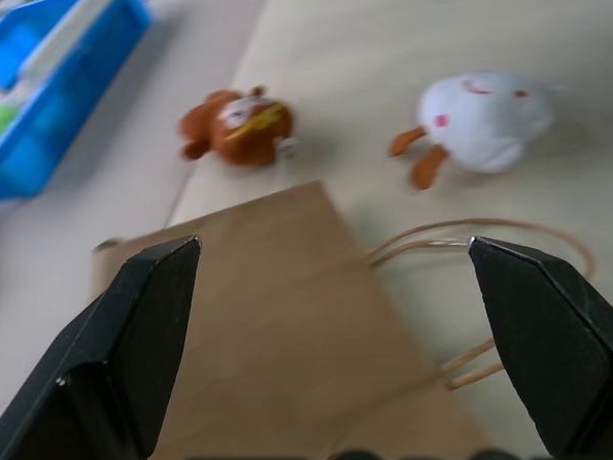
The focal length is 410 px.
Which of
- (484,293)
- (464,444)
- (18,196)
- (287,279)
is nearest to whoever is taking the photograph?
(484,293)

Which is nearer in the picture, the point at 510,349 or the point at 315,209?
the point at 510,349

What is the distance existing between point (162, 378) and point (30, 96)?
43.7cm

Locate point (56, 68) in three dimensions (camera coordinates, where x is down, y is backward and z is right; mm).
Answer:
(-161, -396, -249)

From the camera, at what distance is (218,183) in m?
0.315

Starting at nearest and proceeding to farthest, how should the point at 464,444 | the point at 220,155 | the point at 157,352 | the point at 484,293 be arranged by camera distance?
the point at 157,352 → the point at 484,293 → the point at 464,444 → the point at 220,155

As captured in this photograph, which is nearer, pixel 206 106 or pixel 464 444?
pixel 464 444

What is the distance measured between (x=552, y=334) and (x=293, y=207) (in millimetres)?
185

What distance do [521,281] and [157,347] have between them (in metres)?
0.071

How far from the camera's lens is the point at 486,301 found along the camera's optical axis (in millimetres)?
95

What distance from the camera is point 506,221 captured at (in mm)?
228

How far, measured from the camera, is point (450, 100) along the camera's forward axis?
0.240 meters

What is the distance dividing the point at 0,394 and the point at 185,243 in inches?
10.02

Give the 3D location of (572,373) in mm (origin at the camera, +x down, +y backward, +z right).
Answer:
(24, -68, 44)

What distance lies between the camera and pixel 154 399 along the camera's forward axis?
2.77 inches

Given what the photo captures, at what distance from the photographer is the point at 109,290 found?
0.069 m

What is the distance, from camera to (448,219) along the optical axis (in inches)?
9.42

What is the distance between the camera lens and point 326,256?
0.224 meters

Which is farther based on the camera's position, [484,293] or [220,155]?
[220,155]

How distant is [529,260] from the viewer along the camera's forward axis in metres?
0.079

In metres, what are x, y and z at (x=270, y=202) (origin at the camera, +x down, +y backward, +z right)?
(-0.017, -0.251, -0.023)

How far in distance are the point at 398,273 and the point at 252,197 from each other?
12.4cm

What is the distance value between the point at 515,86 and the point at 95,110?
41.4cm
